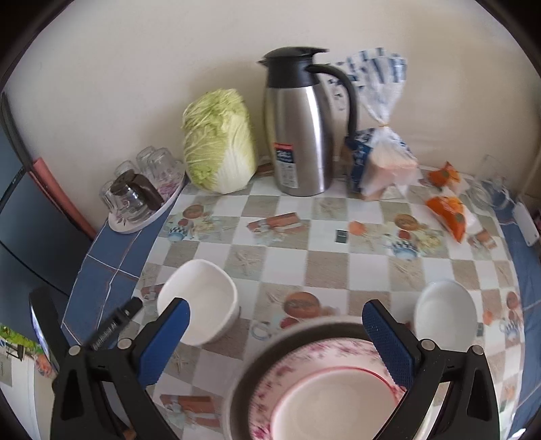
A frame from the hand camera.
Which one is more in the foreground, the spot at (x=191, y=133) or the spot at (x=343, y=205)?
=> The spot at (x=191, y=133).
Kindly provide the distance between the spot at (x=388, y=131) and the spot at (x=191, y=133).
=> Approximately 33.1 centimetres.
What distance is the spot at (x=388, y=131) from the camera at?
=> Approximately 27.3 centimetres.
What's the z-distance of the spot at (x=285, y=107) from the camera?
=> Approximately 27.8 centimetres.
